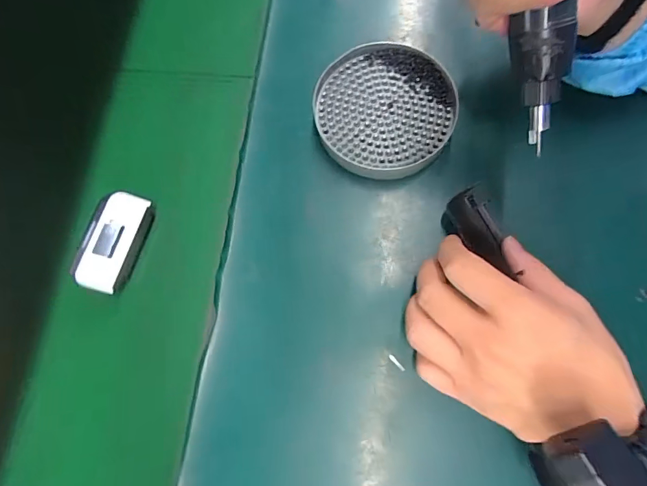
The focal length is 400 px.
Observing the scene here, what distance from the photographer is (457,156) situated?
0.345 m

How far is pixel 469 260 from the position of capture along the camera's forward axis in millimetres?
244

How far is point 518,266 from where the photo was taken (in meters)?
0.265

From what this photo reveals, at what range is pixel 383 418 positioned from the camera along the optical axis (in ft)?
0.941

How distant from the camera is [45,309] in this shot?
519mm

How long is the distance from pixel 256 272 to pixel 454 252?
0.147 meters

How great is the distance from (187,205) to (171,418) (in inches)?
7.74

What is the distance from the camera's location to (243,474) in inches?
11.26

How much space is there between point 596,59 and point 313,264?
0.821 ft

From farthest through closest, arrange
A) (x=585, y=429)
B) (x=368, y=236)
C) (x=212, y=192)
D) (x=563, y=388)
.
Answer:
(x=212, y=192)
(x=368, y=236)
(x=563, y=388)
(x=585, y=429)

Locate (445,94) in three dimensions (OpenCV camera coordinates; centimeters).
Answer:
(10.2, -12.3, 32.8)

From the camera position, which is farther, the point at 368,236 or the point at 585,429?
the point at 368,236

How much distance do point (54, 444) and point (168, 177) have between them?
24.0cm

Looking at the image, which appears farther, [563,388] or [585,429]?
[563,388]

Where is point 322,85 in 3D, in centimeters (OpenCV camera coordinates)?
(0.0, -13.3, 34.2)

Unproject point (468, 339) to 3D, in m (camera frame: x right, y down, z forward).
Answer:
(0.085, 0.056, 0.231)

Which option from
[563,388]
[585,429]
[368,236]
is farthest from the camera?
[368,236]

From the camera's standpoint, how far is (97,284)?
31.9cm

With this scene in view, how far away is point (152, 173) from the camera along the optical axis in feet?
1.335

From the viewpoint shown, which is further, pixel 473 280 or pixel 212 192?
pixel 212 192

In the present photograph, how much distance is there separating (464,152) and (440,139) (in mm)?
39

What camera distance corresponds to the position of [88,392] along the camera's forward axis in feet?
1.137
